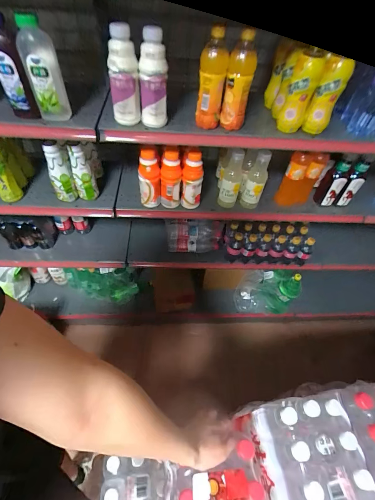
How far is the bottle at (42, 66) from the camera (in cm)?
61.6
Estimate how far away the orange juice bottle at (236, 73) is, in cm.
63.7
